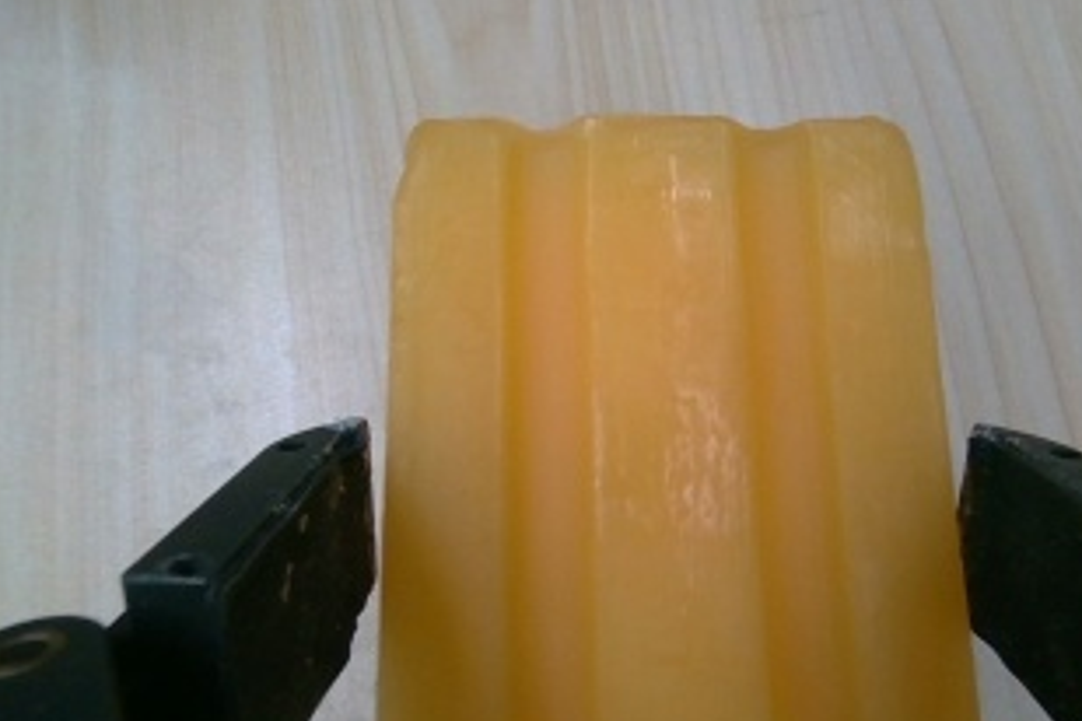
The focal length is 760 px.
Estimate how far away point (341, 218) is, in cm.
19.5
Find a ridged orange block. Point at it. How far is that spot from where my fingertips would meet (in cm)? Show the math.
Where the fingertips would meet: at (647, 449), depth ≈ 11.2 cm
Ridged orange block: at (677, 628), depth ≈ 7.9 cm
Ahead = object depth − fingertip depth = 7.9 − 11.2 = -3.3 cm
Right of the fingertips ≈ 0.1 cm
Down from the fingertips ≈ 1.7 cm
Total distance = √(ahead² + right² + down²) = √((-3.3)² + 0.1² + 1.7²) = 3.7 cm
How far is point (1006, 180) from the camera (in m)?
0.199
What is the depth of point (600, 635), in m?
0.079
